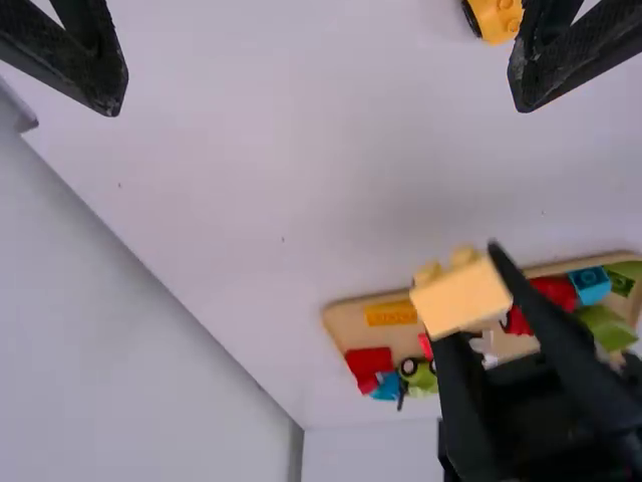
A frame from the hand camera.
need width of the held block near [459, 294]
roughly 2.4 cm
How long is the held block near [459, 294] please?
About 3.4 cm.
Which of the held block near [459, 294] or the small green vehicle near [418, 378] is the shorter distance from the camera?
The held block is nearer.
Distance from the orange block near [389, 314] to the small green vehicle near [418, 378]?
I get 15.4 cm.
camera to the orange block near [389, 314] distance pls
Its depth is about 47.6 cm.
